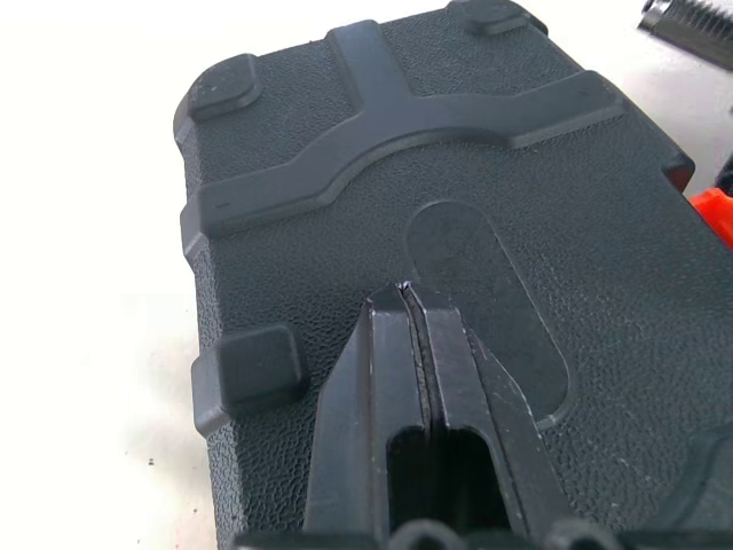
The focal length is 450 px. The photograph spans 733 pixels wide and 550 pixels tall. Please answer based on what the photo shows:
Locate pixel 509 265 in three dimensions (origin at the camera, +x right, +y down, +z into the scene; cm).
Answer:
(3.5, -0.3, 11.1)

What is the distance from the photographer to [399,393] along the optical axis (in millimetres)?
62

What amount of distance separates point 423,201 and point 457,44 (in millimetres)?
71

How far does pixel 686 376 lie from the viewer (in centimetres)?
9.5

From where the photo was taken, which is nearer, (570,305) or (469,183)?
(570,305)

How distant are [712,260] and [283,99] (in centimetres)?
13.5

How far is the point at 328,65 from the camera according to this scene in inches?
6.37

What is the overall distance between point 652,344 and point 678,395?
1.2cm

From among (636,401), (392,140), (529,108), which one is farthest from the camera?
(529,108)

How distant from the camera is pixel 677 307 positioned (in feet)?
0.336

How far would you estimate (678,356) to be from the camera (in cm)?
9.7

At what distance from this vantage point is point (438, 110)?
122mm

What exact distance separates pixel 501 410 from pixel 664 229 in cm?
8.0

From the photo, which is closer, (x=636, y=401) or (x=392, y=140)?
(x=636, y=401)

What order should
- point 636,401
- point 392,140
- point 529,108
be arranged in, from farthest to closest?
point 529,108 > point 392,140 > point 636,401

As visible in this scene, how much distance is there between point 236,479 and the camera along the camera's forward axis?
3.81 inches

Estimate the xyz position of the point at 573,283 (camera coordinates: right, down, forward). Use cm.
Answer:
(4.9, 0.2, 10.8)

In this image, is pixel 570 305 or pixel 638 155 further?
pixel 638 155

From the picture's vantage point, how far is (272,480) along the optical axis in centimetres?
9.4

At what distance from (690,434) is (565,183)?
0.219 feet

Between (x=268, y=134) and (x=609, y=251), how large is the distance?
107 millimetres

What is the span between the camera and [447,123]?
118 millimetres

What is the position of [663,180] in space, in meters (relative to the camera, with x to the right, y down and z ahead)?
(0.080, -0.025, 0.120)
